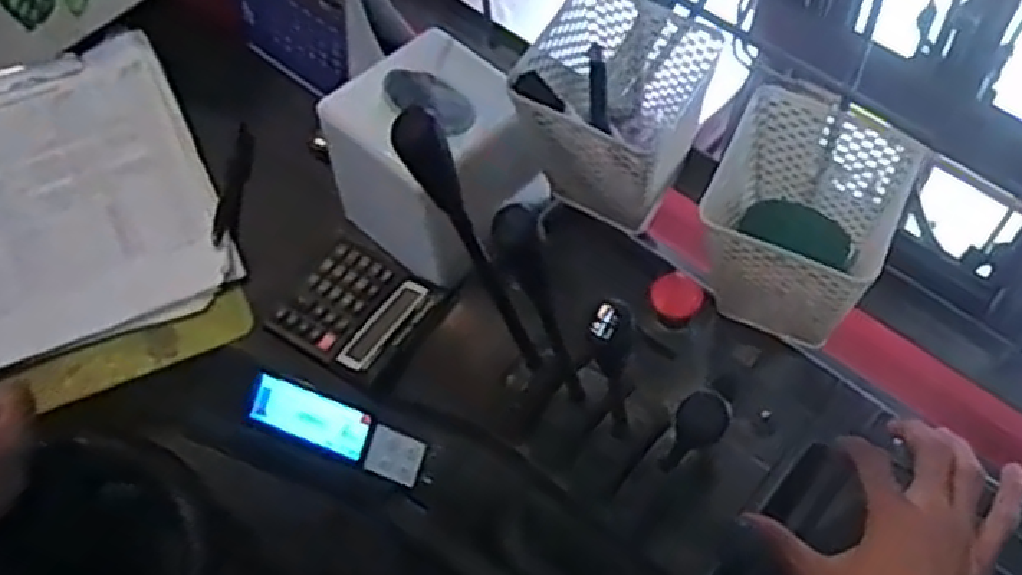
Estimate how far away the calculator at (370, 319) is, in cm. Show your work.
Opposite edges: (302, 278), (413, 347)
Physical size ≈ 10.3 cm
Size in the image = √((413 − 302)² + (347 − 278)²) = 131 px
Focal length ≈ 950 px
Depth = focal length × physical size / size in the image = 950 × 10.3 / 131 = 74.7 cm
